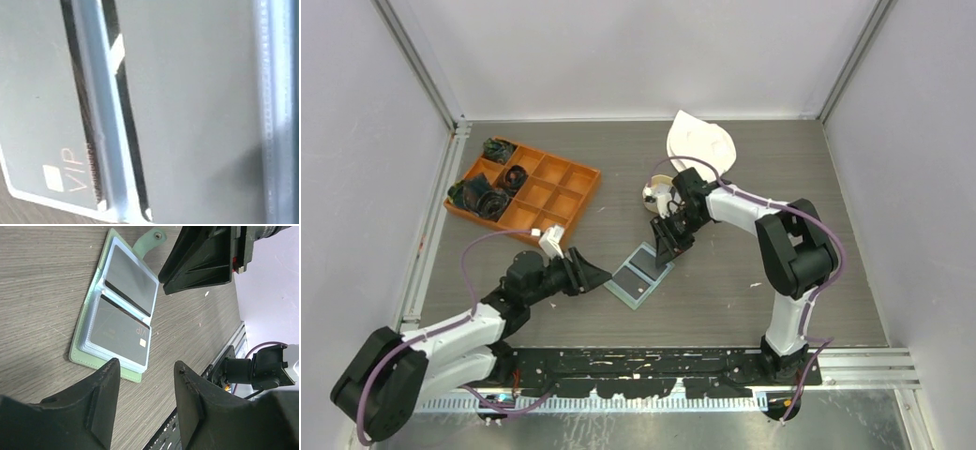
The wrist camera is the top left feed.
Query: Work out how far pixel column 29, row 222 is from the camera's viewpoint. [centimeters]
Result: The depth is 26.0 centimeters.
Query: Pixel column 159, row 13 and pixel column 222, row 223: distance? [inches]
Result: About 2.7 inches apart.
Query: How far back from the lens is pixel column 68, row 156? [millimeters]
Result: 194 millimeters, roughly.
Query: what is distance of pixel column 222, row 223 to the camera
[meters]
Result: About 0.160 meters from the camera.
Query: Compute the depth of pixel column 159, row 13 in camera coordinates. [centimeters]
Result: It's about 14.8 centimeters away.
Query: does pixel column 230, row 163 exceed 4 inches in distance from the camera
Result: yes
